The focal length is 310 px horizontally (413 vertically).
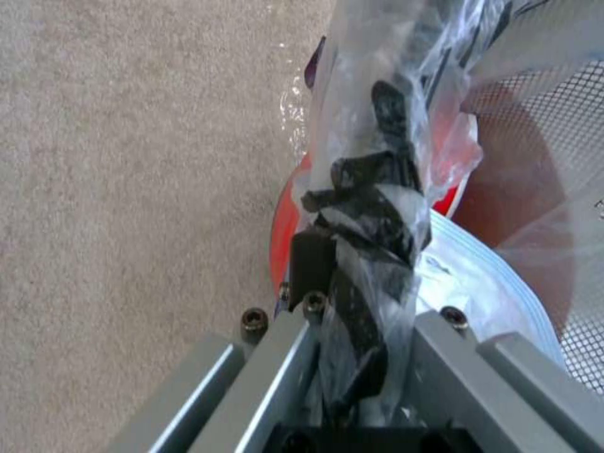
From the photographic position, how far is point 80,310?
12.33 inches

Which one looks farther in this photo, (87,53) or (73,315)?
(87,53)

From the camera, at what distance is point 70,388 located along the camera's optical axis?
302 millimetres

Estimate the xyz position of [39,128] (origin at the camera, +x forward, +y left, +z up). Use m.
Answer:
(0.328, 0.281, 0.079)

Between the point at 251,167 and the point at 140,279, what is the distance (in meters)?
0.159

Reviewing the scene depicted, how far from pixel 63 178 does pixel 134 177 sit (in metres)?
0.069

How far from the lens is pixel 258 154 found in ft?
1.289

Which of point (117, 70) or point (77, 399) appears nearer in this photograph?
point (77, 399)

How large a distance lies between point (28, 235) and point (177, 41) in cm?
23.0

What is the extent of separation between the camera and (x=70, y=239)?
32.0 centimetres

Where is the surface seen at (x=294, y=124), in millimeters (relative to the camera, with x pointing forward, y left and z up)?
(414, 9, 102)

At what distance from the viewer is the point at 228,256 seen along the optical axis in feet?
1.193

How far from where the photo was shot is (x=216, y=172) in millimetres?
374

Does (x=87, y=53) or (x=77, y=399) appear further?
(x=87, y=53)

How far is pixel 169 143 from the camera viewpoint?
36.3 centimetres

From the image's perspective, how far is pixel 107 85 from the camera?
1.160 ft

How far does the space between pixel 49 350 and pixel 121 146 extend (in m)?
0.172

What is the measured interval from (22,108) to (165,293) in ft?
0.692

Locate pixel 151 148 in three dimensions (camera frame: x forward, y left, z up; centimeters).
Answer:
(35.7, 17.3, 6.7)

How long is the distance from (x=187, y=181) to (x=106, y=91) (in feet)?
0.390

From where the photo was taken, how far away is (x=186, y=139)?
0.370m
